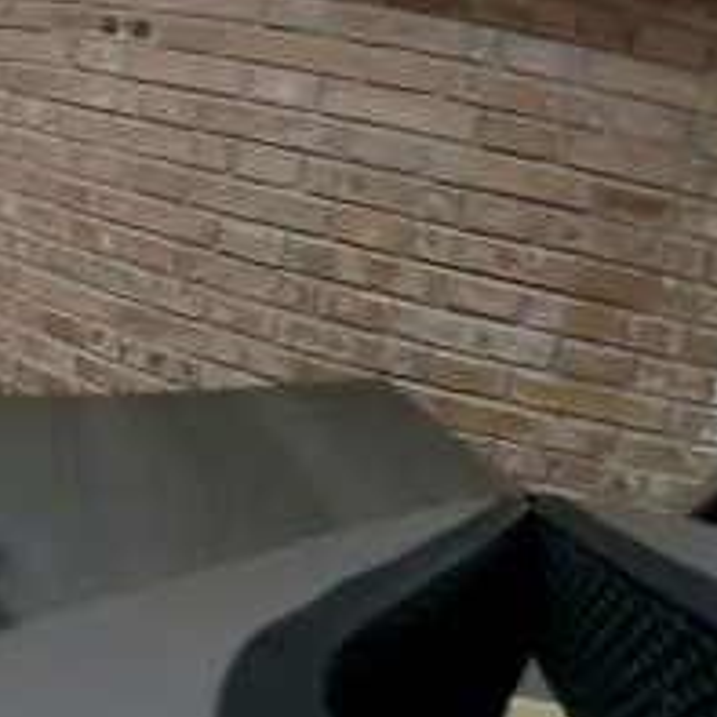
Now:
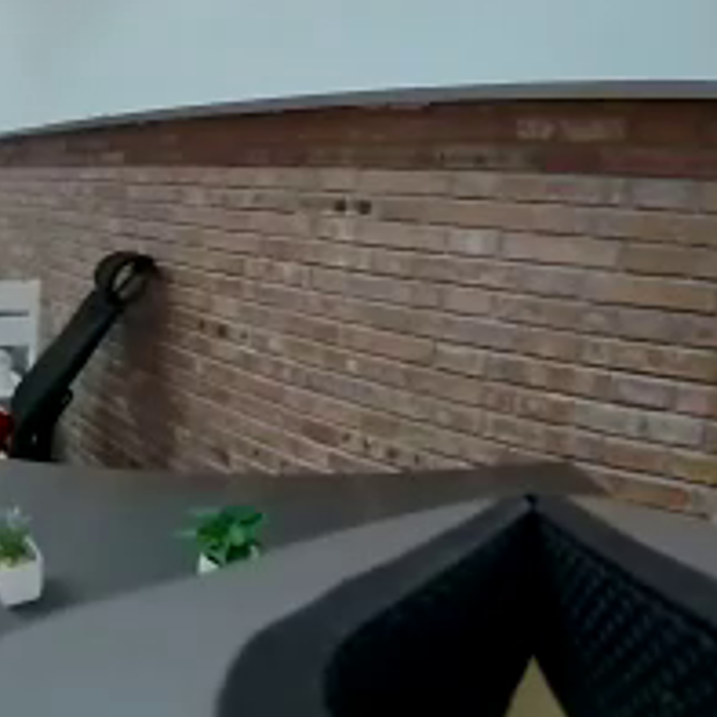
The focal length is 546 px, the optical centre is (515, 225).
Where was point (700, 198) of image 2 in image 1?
[586, 68]
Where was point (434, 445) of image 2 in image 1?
[209, 351]
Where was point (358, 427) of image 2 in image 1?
[112, 324]
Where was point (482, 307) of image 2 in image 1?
[286, 175]
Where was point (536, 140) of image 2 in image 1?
out of view
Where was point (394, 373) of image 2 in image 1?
[161, 254]
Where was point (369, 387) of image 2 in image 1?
[127, 271]
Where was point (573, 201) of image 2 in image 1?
[423, 49]
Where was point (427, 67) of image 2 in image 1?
out of view
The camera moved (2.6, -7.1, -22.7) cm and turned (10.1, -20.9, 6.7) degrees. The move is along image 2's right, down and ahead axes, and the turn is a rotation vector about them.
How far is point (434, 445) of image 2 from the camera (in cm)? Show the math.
Same point in image 1: (209, 351)
Lens distortion: too large to triangulate
Depth by eye ≈ 109.4 cm
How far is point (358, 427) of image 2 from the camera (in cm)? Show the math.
Same point in image 1: (112, 324)
Lens distortion: too large to triangulate
Depth by eye ≈ 117.4 cm
